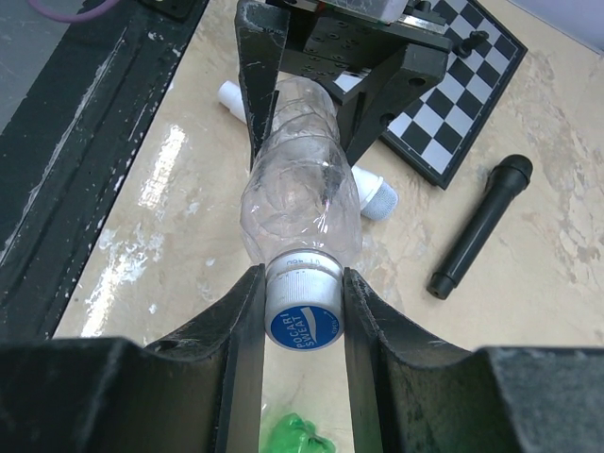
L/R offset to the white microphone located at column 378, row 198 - 0.077 meters to the right
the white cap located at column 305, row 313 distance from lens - 0.126 meters
